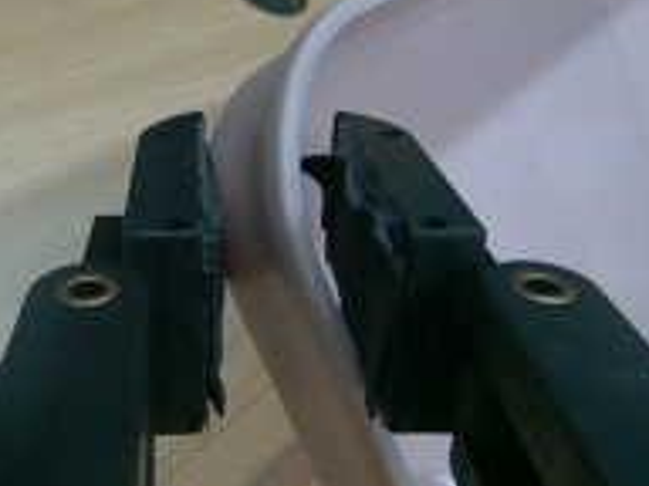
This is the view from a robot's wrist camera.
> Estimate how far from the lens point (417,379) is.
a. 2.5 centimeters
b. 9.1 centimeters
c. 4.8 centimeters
b
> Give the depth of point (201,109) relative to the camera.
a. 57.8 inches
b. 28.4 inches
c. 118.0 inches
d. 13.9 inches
d
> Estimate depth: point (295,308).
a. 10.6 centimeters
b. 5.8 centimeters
a
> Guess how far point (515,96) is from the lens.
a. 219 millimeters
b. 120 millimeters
a
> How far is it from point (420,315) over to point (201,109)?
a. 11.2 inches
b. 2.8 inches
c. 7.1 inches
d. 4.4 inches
a
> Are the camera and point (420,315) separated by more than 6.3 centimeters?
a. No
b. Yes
b
